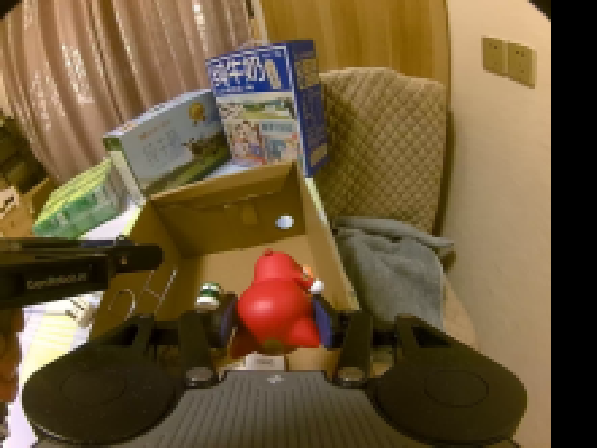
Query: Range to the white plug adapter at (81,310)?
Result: 13.6 inches
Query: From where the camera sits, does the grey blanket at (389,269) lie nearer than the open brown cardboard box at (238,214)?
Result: no
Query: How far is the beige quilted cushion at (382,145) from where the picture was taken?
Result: 23.2 inches
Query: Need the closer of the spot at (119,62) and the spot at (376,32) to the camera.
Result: the spot at (376,32)
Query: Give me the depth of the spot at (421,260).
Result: 23.0 inches
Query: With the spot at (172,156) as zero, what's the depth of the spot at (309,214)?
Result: -8.7 inches
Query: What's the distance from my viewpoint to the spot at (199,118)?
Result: 21.6 inches
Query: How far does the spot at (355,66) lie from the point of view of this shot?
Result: 20.0 inches
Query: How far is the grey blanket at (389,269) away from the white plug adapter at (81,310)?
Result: 26.4 inches
